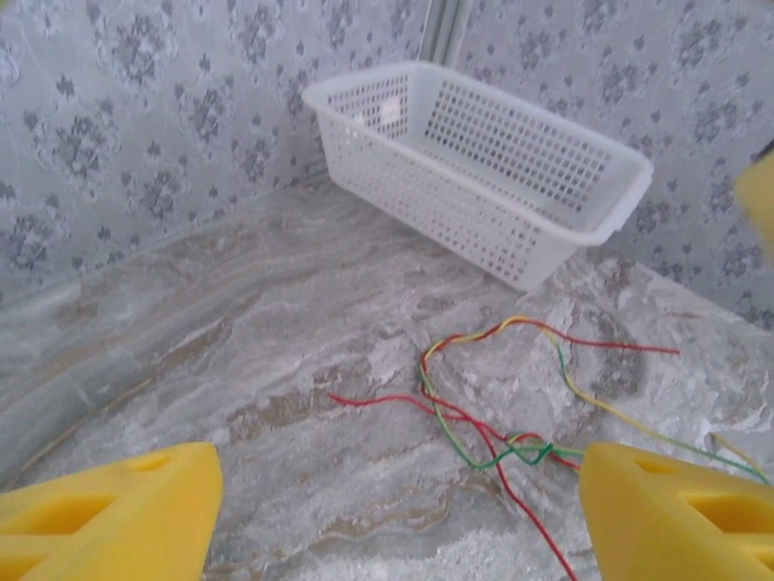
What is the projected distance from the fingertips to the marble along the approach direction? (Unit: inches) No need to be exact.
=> 10
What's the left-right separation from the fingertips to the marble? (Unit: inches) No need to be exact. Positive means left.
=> +6
